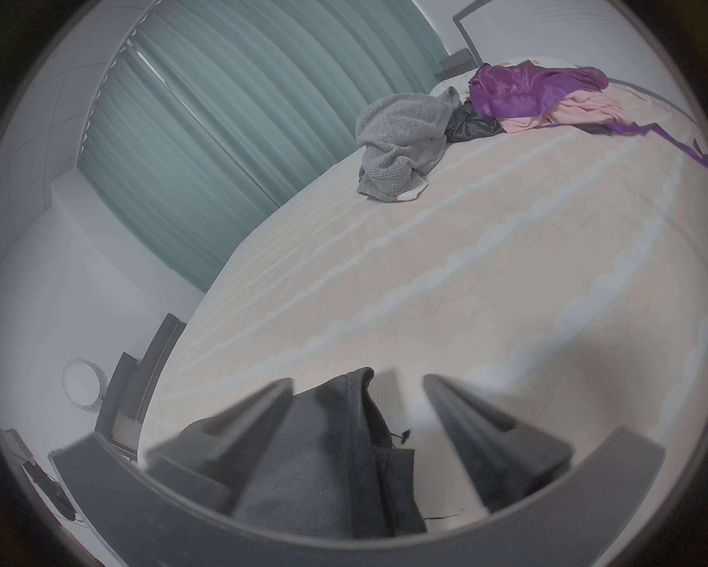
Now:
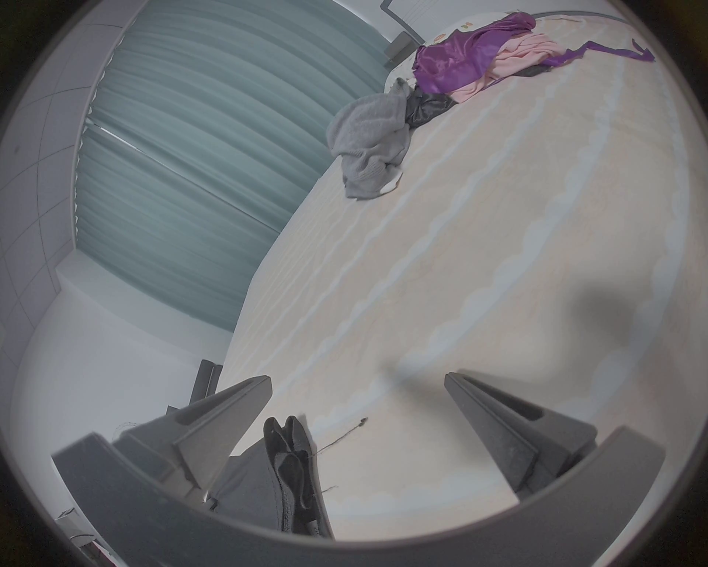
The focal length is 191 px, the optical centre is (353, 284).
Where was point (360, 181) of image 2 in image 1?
[378, 179]
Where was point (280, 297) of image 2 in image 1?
[257, 277]
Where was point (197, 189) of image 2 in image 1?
[209, 140]
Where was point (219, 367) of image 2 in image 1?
[183, 325]
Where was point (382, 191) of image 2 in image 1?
[399, 197]
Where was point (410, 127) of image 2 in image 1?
[448, 141]
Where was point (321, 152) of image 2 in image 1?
[345, 138]
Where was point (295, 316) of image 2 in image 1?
[265, 306]
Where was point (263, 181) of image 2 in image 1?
[277, 151]
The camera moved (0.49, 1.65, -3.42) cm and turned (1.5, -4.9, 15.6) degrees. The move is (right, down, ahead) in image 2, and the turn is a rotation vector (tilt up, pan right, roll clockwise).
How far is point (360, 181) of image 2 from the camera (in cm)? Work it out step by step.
Same point in image 1: (378, 179)
Lens distortion: too large to triangulate
Depth: about 25.0 cm
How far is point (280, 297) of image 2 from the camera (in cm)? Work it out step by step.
Same point in image 1: (257, 277)
Lens distortion: small
Without the rotation = (257, 277) rotated by (-1.5, 4.9, -15.6) degrees = (279, 305)
Shift in y = 305 - 297 = 8 px, too small to triangulate
Depth: about 43.8 cm
